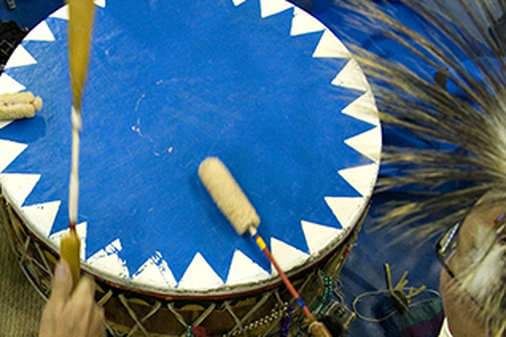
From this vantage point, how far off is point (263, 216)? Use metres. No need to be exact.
1.42 m

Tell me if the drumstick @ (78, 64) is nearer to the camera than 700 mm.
No

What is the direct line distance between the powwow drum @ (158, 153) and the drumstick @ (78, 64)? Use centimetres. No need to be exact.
34 cm

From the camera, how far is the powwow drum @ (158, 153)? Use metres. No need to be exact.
1.47 m

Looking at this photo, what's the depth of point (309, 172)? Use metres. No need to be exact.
1.46 m

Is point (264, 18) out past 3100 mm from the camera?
No

